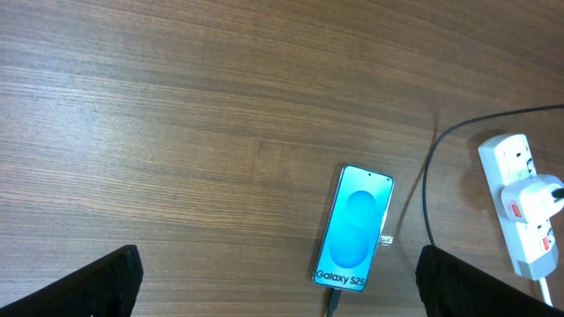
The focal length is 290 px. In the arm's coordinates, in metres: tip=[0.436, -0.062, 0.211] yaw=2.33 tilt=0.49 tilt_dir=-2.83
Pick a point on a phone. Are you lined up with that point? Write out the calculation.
Phone: pixel (363, 195)
Where the gripper would land: (234, 186)
Error right in the picture ~ 0.152 m
Error up in the picture ~ -0.012 m
Picture right, in the arm's axes = (cos(yaw), sin(yaw)) = (cos(2.33), sin(2.33)) = (-0.688, 0.725)
Picture up, in the arm's axes = (-sin(yaw), cos(yaw)) = (-0.725, -0.688)
Move = error right * picture right + error up * picture up = 0.152 * (-0.688, 0.725) + (-0.012) * (-0.725, -0.688) = (-0.096, 0.118) m
Goal = tip + move = (0.436, -0.062) + (-0.096, 0.118) = (0.340, 0.056) m
Length of the move = sqrt((-0.096)**2 + 0.118**2) = 0.152 m
Lined up (within 0.02 m)? 0.152 >= 0.02, so no
